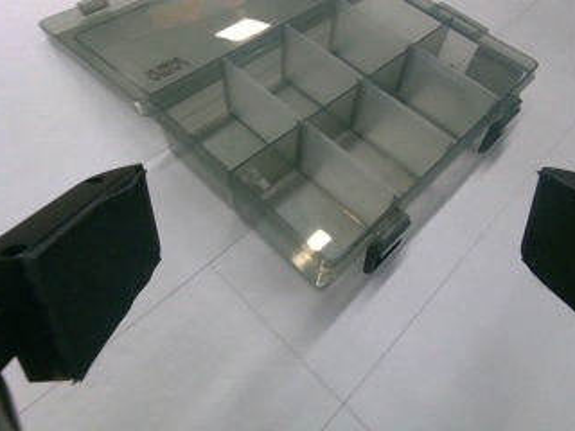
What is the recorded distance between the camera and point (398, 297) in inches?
7.72

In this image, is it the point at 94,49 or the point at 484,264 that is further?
the point at 94,49

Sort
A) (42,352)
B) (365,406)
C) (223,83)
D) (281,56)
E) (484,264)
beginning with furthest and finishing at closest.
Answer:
(281,56) > (223,83) > (484,264) > (365,406) > (42,352)

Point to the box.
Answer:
(338, 135)

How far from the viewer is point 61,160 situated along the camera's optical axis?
23.3cm

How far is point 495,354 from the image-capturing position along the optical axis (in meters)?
0.18

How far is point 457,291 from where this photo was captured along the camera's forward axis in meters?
0.20

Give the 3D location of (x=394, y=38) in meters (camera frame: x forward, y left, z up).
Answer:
(0.241, -0.067, 0.111)

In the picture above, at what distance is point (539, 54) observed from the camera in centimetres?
30.3

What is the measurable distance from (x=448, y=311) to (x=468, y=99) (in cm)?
12.7

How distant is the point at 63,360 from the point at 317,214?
16.3 centimetres

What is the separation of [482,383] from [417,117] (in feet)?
0.45

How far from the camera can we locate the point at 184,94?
218mm

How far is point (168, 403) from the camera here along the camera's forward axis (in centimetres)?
16.9

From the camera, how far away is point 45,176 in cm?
22.7

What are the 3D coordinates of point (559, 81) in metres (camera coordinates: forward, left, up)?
(0.288, -0.212, 0.104)

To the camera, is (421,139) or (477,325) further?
(421,139)

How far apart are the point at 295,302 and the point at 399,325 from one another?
0.173ft
